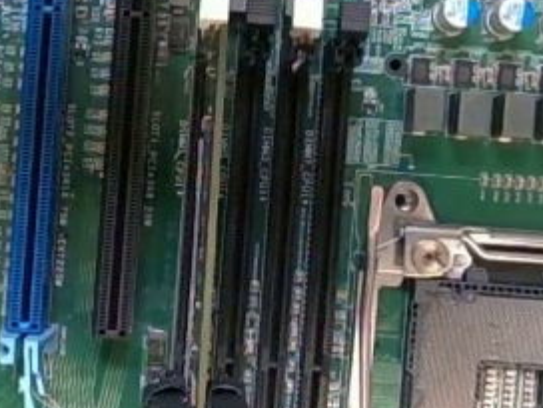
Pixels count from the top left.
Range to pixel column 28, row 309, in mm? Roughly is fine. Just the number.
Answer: 177
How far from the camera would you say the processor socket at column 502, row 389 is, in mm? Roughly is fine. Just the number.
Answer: 198
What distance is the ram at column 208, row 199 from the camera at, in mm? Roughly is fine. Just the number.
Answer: 187
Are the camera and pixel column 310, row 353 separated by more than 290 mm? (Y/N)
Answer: N
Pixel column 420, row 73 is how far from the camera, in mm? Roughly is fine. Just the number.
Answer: 195
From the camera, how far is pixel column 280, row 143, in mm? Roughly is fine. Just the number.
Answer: 188
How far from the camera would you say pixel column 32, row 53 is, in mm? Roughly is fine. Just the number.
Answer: 175
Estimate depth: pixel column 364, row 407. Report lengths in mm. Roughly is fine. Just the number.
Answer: 192
